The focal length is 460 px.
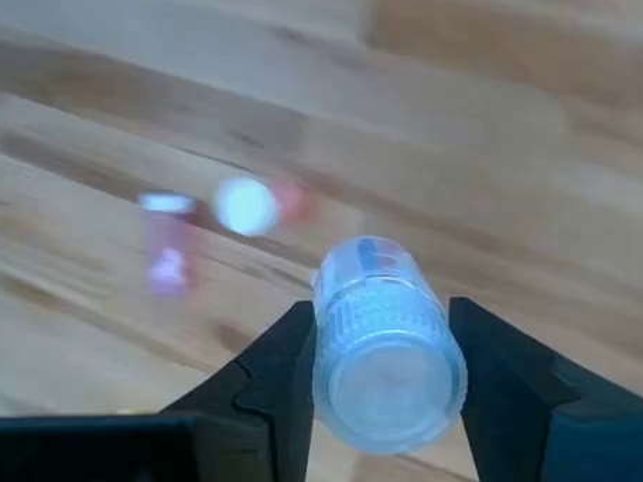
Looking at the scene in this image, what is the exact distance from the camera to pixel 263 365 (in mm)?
73

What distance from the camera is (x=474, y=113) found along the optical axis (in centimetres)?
24.6

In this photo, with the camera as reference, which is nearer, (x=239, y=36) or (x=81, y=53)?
(x=239, y=36)

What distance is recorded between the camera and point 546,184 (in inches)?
9.45

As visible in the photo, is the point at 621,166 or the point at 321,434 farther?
the point at 321,434

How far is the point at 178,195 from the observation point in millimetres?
304

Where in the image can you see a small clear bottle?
[383, 345]

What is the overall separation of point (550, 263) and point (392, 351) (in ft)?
0.647

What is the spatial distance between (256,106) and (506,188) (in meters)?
0.155

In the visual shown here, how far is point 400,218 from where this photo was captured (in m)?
0.265

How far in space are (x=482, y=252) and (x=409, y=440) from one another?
18.7cm

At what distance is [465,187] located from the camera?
252 millimetres

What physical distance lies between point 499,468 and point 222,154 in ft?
0.833

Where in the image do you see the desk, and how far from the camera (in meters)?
(587, 71), 0.227 meters

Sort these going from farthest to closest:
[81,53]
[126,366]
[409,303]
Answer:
[126,366] > [81,53] > [409,303]

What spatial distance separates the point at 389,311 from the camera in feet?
0.287

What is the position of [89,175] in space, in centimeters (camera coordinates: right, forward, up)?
(-16.2, 32.5, 4.5)

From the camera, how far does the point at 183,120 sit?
0.297m

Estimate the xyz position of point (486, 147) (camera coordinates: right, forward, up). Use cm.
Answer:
(9.1, 24.6, 5.1)
